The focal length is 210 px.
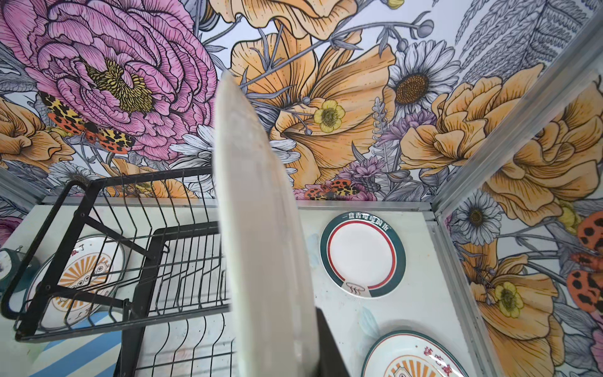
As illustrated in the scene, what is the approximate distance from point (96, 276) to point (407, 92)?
0.744m

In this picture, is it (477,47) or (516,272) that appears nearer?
(477,47)

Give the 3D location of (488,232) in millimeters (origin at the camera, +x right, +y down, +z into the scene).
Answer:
(427, 68, 466)

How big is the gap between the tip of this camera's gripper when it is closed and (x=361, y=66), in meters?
0.364

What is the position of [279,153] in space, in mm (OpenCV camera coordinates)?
(-37, -98, 486)

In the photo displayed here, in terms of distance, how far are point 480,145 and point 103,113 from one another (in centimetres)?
77.6

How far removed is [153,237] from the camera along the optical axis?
0.474 metres

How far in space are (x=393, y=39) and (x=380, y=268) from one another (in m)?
0.412

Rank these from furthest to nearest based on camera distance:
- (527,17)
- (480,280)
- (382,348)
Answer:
(480,280), (382,348), (527,17)

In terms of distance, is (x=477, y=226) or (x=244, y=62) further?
(x=477, y=226)

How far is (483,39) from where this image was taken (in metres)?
0.303

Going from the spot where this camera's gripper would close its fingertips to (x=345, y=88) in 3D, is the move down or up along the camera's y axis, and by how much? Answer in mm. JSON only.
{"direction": "up", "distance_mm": 231}

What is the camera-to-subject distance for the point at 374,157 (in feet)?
1.591

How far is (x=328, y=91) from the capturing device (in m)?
0.370

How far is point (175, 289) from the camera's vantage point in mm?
474

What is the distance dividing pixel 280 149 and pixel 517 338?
58.1 centimetres

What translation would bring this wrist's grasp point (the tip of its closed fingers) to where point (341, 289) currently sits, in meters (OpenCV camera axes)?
(0.104, 0.137, 0.376)

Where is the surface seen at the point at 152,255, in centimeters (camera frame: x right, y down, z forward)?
(-31.4, 11.4, 46.5)

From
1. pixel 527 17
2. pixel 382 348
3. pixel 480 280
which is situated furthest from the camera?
pixel 480 280

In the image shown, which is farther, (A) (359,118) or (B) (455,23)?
(A) (359,118)

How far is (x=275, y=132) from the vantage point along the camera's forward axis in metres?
0.441

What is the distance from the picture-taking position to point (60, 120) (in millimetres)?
436

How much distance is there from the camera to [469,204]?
51.8cm

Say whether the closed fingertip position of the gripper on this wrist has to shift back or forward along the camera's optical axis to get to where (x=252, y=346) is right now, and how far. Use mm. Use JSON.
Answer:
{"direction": "back", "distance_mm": 43}

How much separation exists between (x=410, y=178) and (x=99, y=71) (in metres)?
0.671

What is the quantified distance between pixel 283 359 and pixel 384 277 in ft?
1.588

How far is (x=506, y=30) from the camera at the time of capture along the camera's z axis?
0.966 feet
